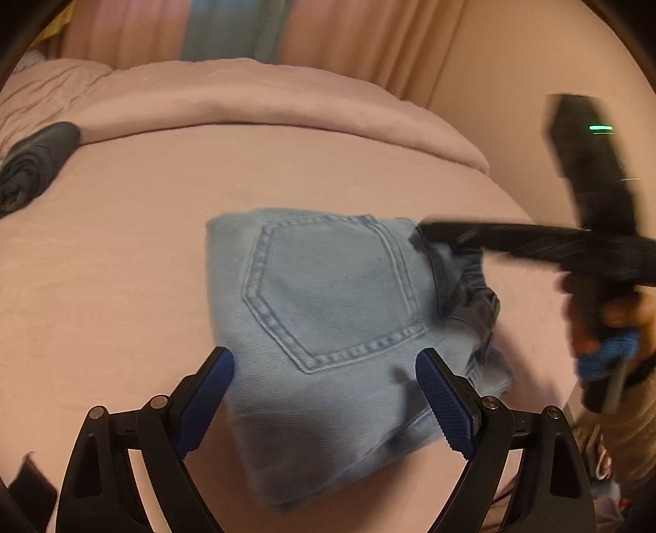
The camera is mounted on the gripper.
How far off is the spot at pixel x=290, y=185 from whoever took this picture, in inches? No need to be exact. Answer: 11 in
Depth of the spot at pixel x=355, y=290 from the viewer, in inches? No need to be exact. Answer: 6 in
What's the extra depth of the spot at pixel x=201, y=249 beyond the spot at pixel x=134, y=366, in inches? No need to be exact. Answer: 3 in
